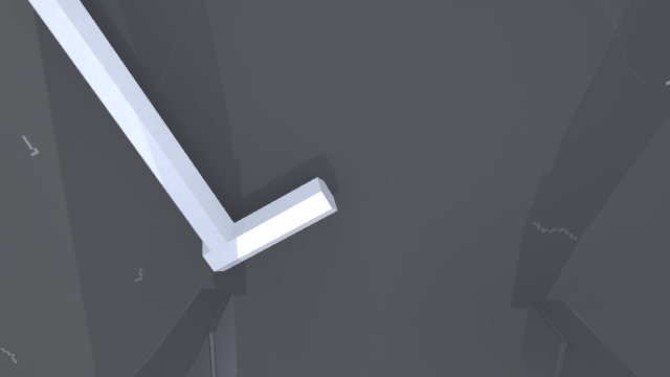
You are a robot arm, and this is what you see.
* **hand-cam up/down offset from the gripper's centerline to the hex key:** up 0.042m
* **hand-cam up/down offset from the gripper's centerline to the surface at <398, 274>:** up 0.008m
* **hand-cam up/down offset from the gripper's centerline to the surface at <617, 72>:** up 0.059m
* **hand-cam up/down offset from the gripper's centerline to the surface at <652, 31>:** up 0.067m
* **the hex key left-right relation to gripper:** left
